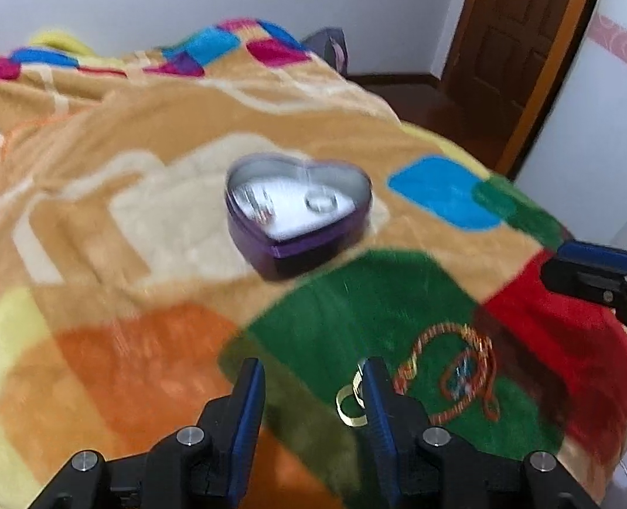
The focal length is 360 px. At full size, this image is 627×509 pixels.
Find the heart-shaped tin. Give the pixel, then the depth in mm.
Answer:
(298, 217), 230 mm

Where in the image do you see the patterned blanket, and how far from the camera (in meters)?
[109,264], 0.211 meters

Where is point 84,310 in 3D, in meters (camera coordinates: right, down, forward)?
(-0.121, 0.027, 0.161)

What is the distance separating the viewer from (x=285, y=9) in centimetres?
131.1

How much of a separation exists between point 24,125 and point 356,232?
0.501 metres

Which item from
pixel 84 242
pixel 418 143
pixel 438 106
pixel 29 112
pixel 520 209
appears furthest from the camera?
pixel 438 106

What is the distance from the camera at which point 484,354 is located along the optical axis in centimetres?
18.7

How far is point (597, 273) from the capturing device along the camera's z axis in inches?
4.86

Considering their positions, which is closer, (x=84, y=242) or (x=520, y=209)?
(x=84, y=242)

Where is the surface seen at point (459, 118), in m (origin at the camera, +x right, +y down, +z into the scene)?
(0.807, -0.770, 1.801)

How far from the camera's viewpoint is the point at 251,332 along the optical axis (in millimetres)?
190

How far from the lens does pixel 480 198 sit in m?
0.300

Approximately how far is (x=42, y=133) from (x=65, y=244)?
11.53 inches

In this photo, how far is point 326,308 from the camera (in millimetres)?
205

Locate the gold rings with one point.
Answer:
(351,406)

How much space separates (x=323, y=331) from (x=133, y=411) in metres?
0.108

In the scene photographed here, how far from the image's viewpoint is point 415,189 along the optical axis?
294 mm

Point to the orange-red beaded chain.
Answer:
(455, 375)

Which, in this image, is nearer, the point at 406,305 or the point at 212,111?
the point at 406,305

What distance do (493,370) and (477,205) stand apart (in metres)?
0.158

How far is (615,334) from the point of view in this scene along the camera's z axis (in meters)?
0.213
